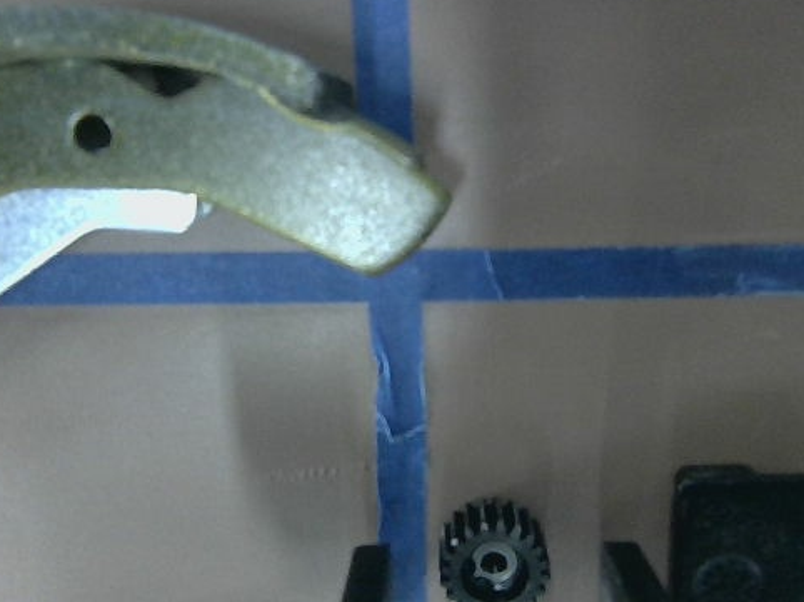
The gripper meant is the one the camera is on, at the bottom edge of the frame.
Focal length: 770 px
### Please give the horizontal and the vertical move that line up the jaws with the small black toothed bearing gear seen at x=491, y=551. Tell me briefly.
Shift it 0.1 centimetres to the left and 1.1 centimetres up.

